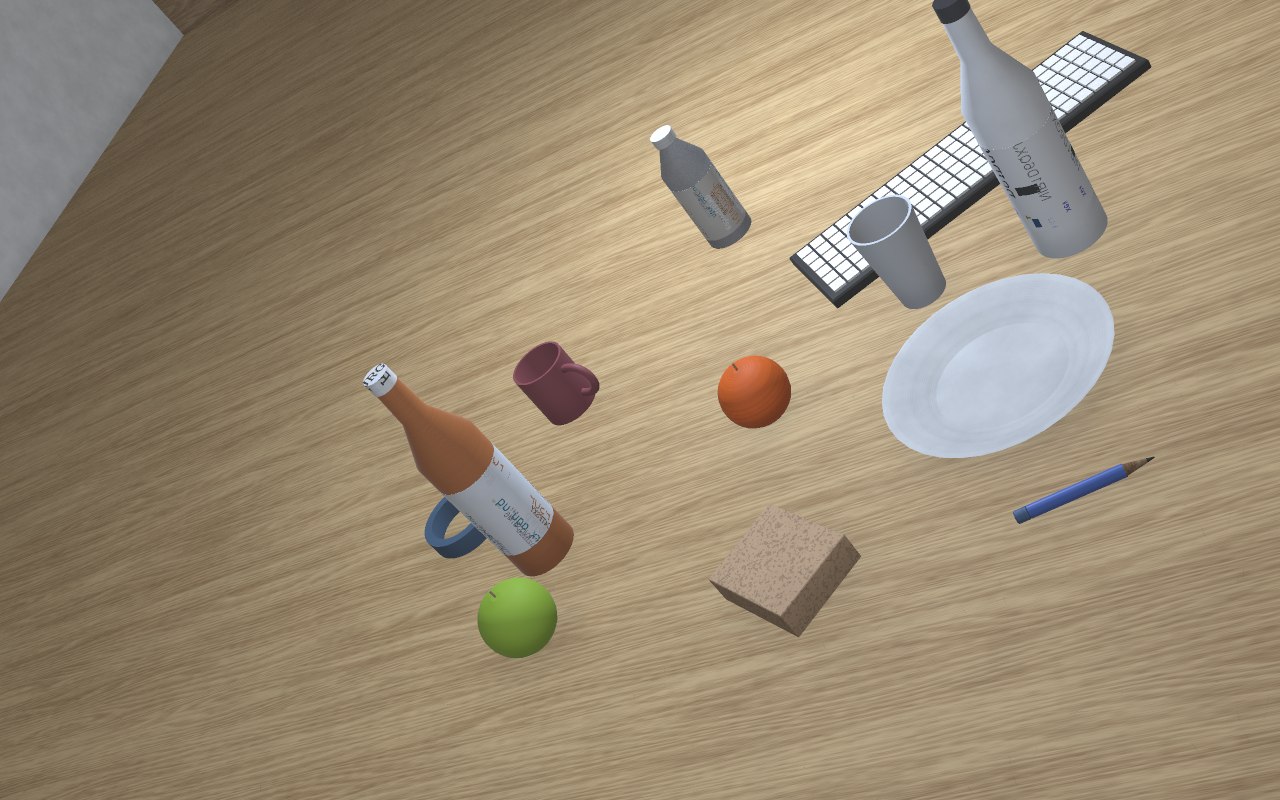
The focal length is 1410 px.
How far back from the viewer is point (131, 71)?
4.281 metres

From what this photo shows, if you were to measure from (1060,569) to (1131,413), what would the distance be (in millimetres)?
169

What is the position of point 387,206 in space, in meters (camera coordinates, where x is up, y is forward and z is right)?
(0.351, 2.560, -0.457)

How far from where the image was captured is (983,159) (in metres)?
1.593

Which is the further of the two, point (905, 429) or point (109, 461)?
point (109, 461)

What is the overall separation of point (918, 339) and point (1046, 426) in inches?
8.54

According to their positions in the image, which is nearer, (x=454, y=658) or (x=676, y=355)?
(x=454, y=658)

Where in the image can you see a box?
[785,569]

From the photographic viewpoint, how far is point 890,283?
1.489 meters

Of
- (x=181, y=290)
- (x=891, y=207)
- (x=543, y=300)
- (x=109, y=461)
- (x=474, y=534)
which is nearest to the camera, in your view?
(x=891, y=207)

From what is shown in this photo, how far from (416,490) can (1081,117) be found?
0.932 meters

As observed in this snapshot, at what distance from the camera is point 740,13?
89.03 inches

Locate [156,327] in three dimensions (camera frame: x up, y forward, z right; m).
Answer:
(0.145, 2.823, -0.966)

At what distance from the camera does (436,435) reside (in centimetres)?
145.8

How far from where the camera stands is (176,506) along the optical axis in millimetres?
2216

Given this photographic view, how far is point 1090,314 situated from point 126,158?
319.2 cm

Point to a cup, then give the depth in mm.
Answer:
(898,250), 1448 mm

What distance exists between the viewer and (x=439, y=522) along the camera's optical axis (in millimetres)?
1730

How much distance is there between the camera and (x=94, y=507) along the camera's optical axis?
7.856 feet
